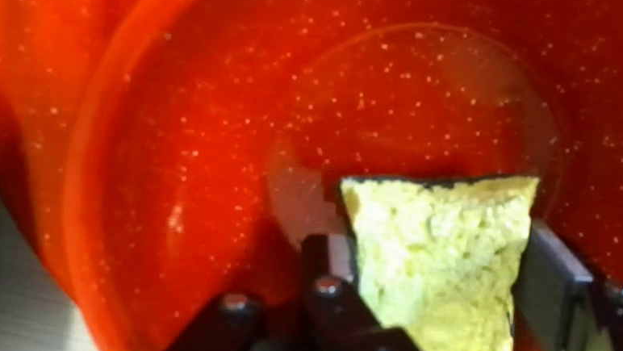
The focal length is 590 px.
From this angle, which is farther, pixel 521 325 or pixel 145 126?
pixel 521 325

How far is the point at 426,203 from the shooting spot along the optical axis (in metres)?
0.155

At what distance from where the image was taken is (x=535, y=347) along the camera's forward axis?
168 millimetres

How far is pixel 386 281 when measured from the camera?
155 mm

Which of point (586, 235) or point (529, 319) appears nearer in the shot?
point (529, 319)

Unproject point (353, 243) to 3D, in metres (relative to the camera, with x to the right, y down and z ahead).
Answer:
(0.011, 0.017, 0.151)

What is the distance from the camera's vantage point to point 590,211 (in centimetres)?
17.4

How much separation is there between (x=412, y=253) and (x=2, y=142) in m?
0.117

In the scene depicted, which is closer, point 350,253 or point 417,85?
point 350,253

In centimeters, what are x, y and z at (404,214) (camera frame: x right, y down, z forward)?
(2.5, 1.0, 15.5)

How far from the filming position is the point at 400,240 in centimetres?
15.5

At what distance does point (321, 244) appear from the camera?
149 millimetres

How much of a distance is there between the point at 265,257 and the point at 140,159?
5.2cm

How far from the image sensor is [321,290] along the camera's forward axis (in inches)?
4.91

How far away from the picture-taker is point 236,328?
0.364 ft

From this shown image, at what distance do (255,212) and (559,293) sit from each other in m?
0.088

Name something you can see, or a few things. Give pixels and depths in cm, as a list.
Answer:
- sponge [446, 294]: 15.6 cm
- plate [14, 35]: 15.8 cm
